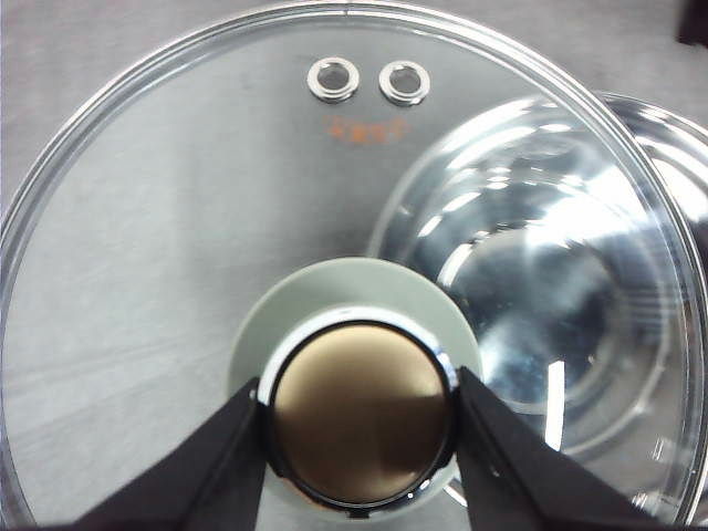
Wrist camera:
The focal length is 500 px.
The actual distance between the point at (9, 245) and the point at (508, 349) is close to 0.276 m.
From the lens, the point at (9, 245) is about 0.159 m away.
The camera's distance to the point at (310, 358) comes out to 0.109 m.
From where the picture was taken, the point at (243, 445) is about 0.093 m away.
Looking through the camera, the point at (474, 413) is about 0.101 m away.
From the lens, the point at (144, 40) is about 0.434 m away.
